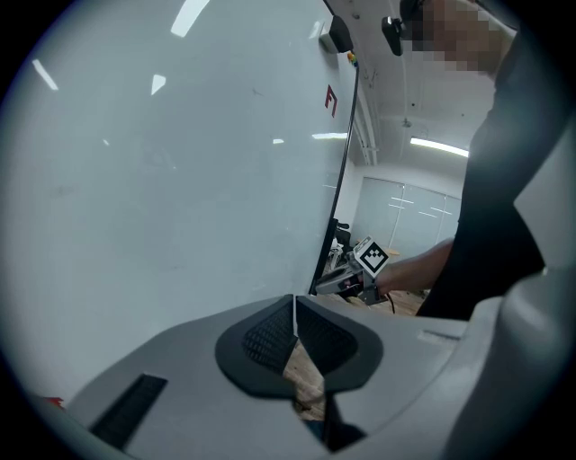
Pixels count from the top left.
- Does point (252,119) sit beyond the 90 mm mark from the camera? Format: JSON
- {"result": true}
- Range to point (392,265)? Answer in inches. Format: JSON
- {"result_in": 11.4}
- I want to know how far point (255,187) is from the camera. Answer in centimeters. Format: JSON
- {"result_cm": 15.7}
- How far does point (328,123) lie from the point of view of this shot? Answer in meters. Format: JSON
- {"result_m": 0.241}
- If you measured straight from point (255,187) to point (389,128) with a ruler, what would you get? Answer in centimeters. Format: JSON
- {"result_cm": 365.0}
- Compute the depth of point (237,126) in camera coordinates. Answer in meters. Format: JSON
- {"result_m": 0.113}
